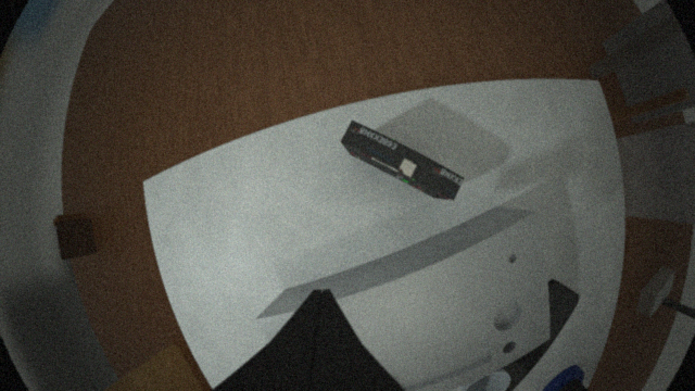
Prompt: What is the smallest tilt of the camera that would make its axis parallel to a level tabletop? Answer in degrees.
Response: 82°

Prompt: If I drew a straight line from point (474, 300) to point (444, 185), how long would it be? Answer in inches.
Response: 3 inches

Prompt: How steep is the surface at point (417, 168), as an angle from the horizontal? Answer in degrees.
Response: 0°

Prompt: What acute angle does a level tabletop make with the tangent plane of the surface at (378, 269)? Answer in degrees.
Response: 90°

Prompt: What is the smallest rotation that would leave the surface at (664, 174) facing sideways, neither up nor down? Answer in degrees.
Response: 0°

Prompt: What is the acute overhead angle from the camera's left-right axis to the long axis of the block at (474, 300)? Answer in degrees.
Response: 23°

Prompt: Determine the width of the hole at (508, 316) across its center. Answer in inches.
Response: 1 inch

